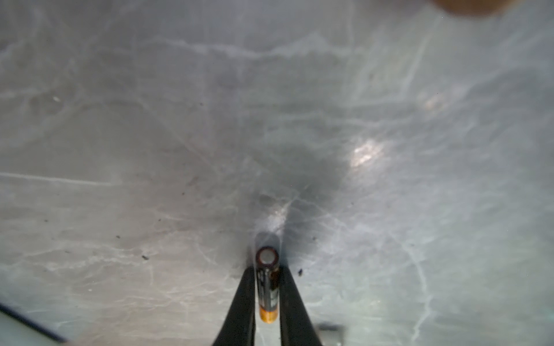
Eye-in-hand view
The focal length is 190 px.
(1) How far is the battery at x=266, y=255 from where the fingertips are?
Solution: Around 0.6 in to the battery at x=266, y=255.
